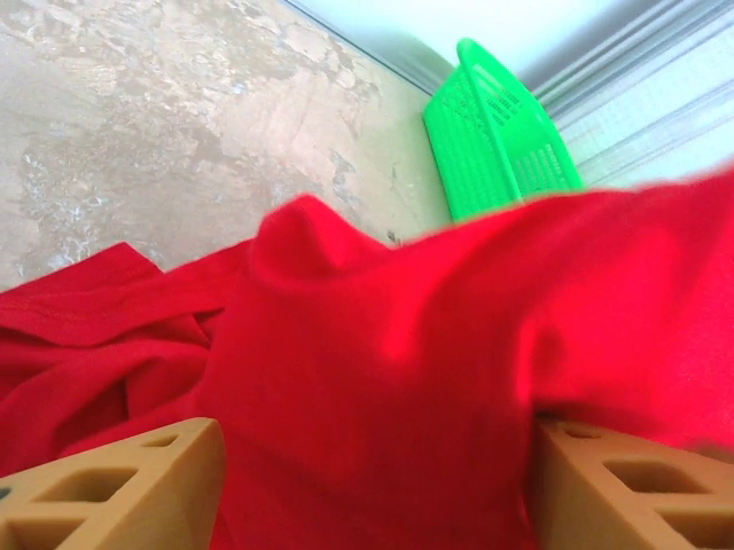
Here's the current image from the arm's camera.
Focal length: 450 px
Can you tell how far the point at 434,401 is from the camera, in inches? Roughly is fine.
3 inches

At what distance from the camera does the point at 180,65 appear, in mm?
333 millimeters

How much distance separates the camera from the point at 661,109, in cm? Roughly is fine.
64 centimeters

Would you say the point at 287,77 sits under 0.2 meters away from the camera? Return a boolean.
False

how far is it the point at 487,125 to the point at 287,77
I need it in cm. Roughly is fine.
22 centimeters

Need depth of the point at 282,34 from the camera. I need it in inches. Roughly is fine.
18 inches

